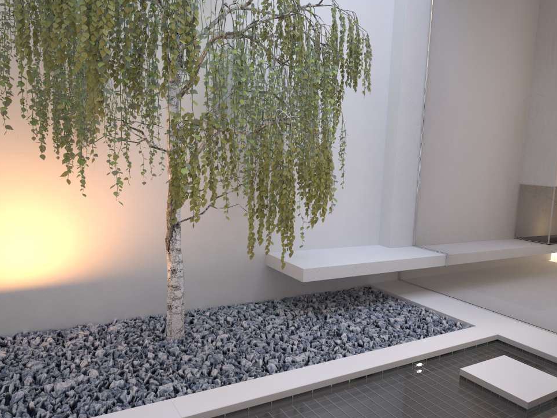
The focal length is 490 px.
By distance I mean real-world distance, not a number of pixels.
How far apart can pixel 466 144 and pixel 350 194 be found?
45.5 inches

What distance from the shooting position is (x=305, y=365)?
286 centimetres

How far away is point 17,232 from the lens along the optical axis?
3.57m

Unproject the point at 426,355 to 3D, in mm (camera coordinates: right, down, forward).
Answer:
(925, 928, 2916)

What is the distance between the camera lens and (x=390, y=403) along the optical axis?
2402mm

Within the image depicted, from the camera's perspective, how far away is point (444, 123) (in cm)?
428

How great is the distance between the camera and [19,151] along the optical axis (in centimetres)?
354

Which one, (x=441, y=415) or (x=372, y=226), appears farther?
(x=372, y=226)

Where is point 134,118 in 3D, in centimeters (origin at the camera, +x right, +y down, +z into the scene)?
(-63, -40, 248)

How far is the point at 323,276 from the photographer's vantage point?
3716mm

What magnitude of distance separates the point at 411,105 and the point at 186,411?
3.27 metres

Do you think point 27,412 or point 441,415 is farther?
point 27,412

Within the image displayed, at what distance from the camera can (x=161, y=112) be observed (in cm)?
383

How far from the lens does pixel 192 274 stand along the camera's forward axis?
13.2 feet

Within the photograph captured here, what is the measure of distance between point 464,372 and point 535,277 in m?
1.18

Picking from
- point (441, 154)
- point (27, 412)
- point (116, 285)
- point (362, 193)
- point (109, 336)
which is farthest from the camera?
point (362, 193)

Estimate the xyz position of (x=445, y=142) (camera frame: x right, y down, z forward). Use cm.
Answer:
(148, -62, 426)

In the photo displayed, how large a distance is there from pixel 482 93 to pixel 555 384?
2.46 metres

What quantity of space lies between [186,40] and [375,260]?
232 cm

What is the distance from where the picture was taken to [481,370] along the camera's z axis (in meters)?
2.62

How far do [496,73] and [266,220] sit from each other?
229 centimetres

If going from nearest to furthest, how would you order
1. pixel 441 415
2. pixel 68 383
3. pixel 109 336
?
pixel 441 415 < pixel 68 383 < pixel 109 336

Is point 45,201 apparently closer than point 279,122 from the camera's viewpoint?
No
